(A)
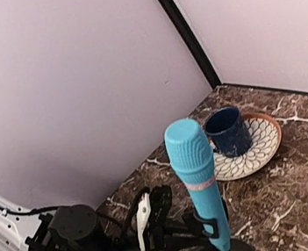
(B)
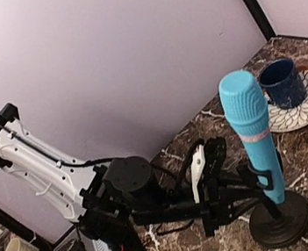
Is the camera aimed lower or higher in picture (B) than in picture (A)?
lower
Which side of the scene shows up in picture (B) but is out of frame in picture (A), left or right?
left
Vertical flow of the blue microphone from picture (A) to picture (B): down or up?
up
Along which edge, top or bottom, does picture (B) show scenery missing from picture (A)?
bottom
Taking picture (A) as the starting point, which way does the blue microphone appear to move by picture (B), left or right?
right
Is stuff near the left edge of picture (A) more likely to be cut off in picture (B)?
no
